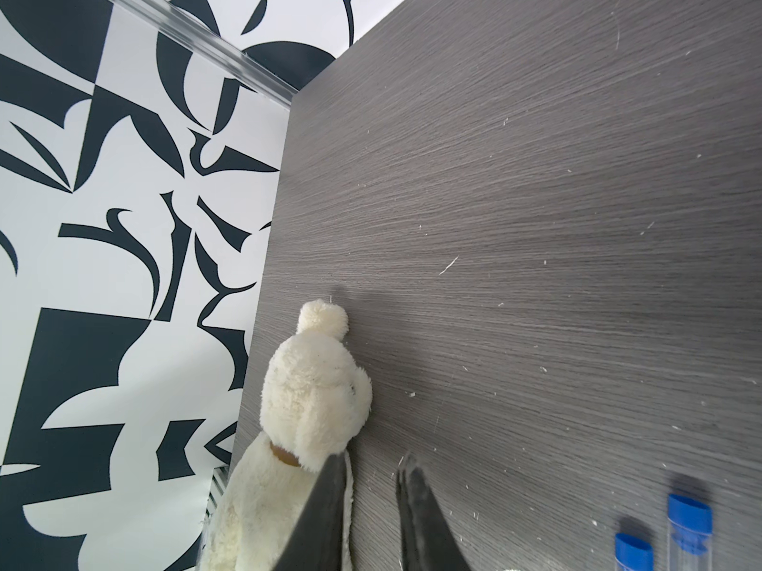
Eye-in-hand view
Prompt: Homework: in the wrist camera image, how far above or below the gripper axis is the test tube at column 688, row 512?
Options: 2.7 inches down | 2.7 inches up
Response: 2.7 inches down

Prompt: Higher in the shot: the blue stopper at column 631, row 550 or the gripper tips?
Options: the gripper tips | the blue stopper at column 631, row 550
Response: the gripper tips

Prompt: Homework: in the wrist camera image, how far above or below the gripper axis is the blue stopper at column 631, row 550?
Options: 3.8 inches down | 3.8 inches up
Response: 3.8 inches down

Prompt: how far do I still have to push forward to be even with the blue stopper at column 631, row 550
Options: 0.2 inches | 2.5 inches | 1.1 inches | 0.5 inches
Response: 1.1 inches

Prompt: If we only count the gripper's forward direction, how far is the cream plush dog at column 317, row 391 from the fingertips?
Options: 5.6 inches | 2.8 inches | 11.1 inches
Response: 5.6 inches

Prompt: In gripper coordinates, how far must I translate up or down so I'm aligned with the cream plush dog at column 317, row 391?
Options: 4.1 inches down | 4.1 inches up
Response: 4.1 inches down

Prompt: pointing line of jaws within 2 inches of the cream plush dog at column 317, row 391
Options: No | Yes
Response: No

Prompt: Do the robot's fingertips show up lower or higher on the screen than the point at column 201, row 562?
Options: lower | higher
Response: higher

